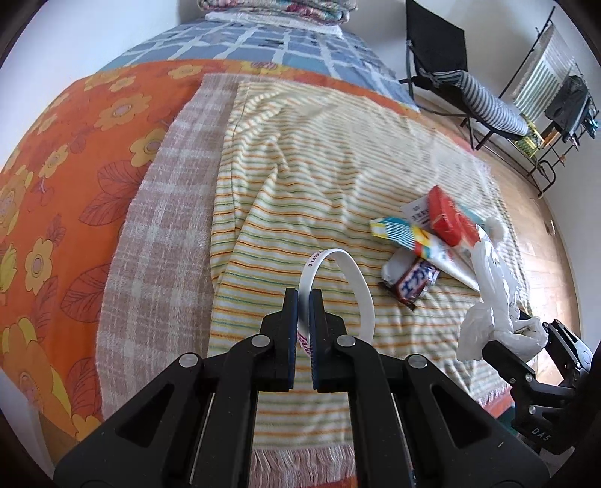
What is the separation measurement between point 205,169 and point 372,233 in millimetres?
169

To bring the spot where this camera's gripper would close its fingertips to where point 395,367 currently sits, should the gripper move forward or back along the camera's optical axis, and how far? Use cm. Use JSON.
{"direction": "back", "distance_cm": 6.4}

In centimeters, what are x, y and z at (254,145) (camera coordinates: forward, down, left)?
(23.3, -9.9, 5.1)

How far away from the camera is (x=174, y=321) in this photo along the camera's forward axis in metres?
0.14

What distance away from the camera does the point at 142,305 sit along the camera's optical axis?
0.460ft

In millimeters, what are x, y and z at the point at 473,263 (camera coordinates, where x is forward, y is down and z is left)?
(148, 21, -138)

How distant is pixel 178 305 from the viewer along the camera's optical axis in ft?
0.48

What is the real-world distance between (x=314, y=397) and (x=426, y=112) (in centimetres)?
175.6

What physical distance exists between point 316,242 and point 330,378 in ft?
0.46

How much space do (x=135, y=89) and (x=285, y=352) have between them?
0.47 metres

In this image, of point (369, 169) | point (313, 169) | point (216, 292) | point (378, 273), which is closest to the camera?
point (216, 292)

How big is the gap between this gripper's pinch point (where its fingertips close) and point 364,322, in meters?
0.06

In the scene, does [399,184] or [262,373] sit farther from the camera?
[399,184]

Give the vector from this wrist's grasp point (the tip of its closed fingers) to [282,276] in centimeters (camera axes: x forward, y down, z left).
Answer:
(4.6, -0.5, 1.4)

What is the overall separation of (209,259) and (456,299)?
0.25 m

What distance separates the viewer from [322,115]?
28.9 centimetres

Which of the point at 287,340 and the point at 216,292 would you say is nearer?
the point at 287,340

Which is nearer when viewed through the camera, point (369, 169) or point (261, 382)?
point (261, 382)

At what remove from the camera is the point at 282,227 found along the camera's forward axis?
196 millimetres

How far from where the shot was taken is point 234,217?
0.19 meters

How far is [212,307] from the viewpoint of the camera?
0.15 meters

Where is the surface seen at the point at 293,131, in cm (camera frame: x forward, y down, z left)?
(25.8, -12.6, 0.9)

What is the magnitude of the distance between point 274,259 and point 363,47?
1.21m

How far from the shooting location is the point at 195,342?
5.43 inches

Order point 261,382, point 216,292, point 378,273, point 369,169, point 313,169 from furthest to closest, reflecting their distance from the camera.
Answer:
point 369,169 → point 313,169 → point 378,273 → point 216,292 → point 261,382

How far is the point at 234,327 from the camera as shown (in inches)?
5.86

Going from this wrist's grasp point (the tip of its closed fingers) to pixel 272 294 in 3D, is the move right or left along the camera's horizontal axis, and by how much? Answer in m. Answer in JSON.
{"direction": "left", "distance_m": 0.021}
